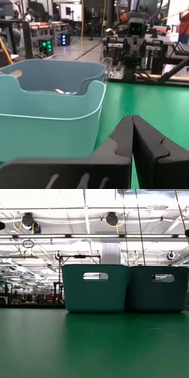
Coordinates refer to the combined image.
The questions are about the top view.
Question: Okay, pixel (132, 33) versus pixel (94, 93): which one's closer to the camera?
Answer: pixel (94, 93)

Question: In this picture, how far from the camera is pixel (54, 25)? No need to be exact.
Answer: approx. 435 cm

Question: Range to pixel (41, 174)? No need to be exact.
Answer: approx. 4 cm

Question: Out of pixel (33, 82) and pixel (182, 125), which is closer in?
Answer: pixel (182, 125)

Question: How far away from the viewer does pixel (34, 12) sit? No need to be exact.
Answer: approx. 425 cm

